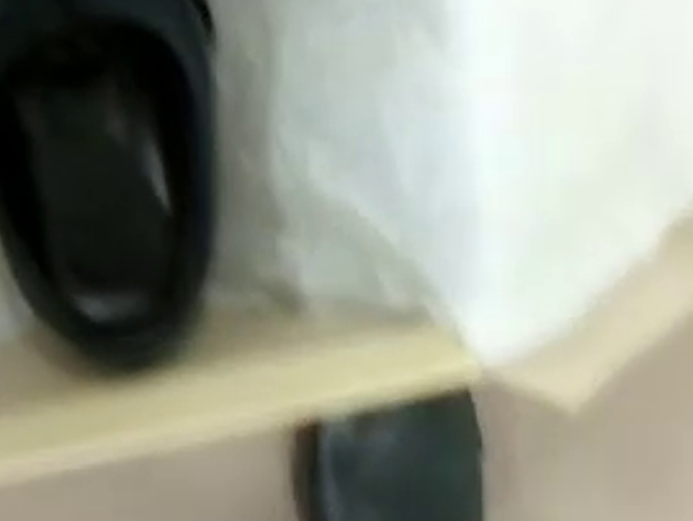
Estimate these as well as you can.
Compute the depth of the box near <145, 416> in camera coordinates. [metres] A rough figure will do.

0.26

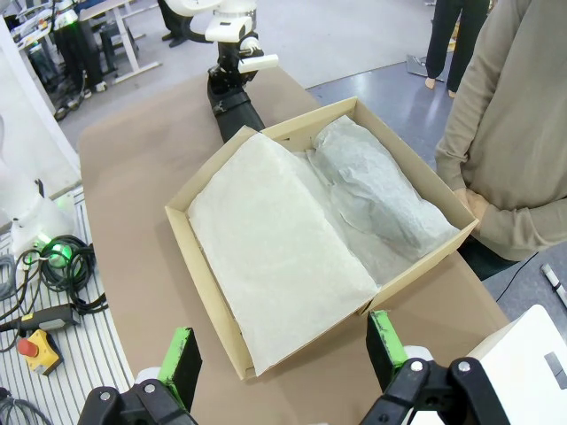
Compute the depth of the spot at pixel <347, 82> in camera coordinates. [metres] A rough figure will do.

2.04

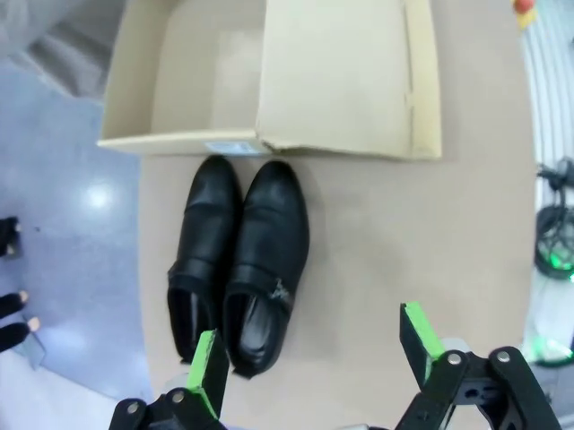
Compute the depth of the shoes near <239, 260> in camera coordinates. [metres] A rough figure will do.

0.38

